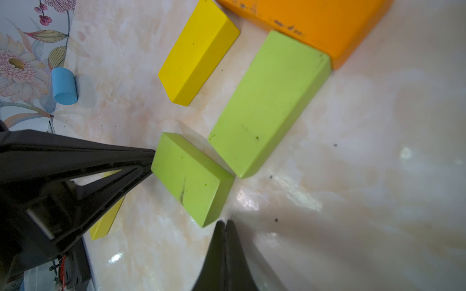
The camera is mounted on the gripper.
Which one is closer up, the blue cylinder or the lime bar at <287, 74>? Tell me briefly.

Looks like the lime bar.

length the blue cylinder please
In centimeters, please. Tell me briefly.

I'd guess 6.2 cm.

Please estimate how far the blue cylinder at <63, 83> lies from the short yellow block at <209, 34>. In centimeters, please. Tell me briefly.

Estimated: 32.2 cm.

